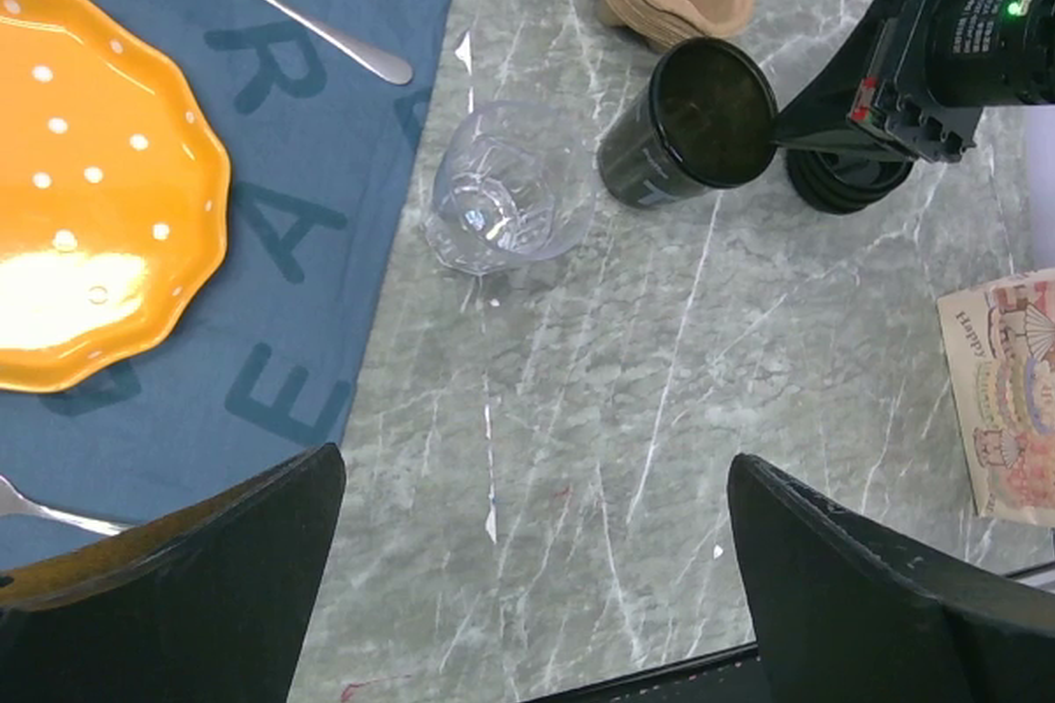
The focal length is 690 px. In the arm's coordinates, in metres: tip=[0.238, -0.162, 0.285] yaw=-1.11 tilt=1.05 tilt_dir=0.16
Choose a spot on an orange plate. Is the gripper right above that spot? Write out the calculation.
Orange plate: pixel (115, 169)
Spot straight below the gripper: (329, 451)
Error right in the image: about -0.112 m
Error up in the image: about 0.141 m
Image right, in the arm's axes = (cos(yaw), sin(yaw)) = (cos(-1.11), sin(-1.11)) = (0.445, -0.896)
Image up, in the arm's axes = (-sin(yaw), cos(yaw)) = (0.896, 0.445)
Move = error right * image right + error up * image up = -0.112 * (0.445, -0.896) + 0.141 * (0.896, 0.445) = (0.076, 0.163) m
Target = tip + move = (0.238, -0.162) + (0.076, 0.163) = (0.314, 0.001) m
Length of the move = sqrt(0.076^2 + 0.163^2) = 0.180 m
Lined up (within 0.02 m)? 0.180 >= 0.02, so no
